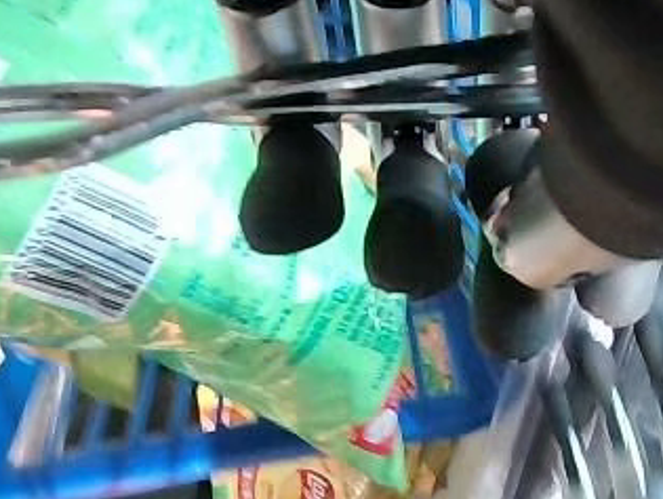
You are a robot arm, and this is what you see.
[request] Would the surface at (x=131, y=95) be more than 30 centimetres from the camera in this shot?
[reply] no
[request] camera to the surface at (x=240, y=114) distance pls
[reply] It's about 12.7 centimetres away.
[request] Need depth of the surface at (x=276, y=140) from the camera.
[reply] Depth: 12.6 centimetres.
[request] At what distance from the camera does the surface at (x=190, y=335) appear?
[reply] I'd estimate 21.8 centimetres.
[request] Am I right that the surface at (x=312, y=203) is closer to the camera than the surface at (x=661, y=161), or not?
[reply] no
